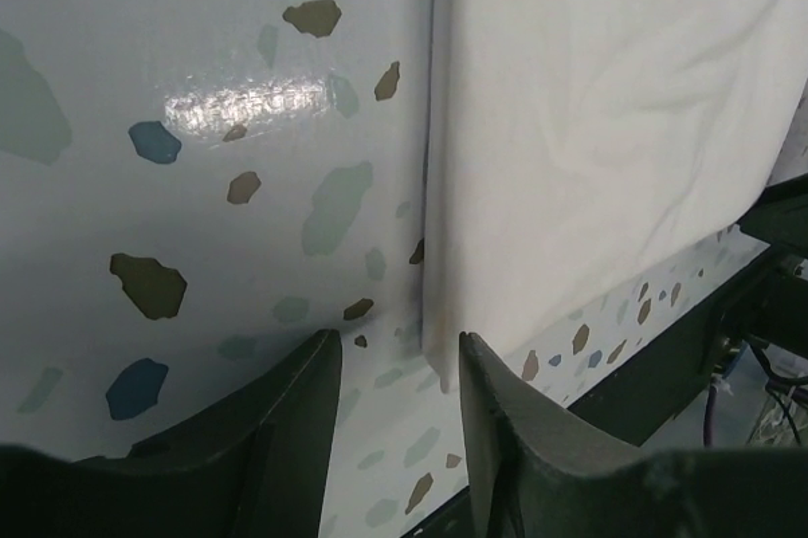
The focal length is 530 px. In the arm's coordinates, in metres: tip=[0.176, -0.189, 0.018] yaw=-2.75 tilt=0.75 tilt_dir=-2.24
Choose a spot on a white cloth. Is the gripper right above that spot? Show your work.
White cloth: at (622, 67)
Spot straight below the gripper: (367, 314)
Offset right in the image ≈ 0.098 m
Offset up in the image ≈ 0.064 m
Image right, in the arm's axes = (cos(yaw), sin(yaw)) = (cos(-2.75), sin(-2.75)) = (-0.924, -0.382)
Image up, in the arm's axes = (-sin(yaw), cos(yaw)) = (0.382, -0.924)
Move = offset right × image right + offset up × image up = 0.098 × (-0.924, -0.382) + 0.064 × (0.382, -0.924) = (-0.066, -0.097) m
Target = tip + move = (0.176, -0.189) + (-0.066, -0.097) = (0.110, -0.286) m
Distance to move = √((-0.066)² + (-0.097)²) = 0.117 m
Lined up (within 0.02 m)? 0.117 ≥ 0.02, so no
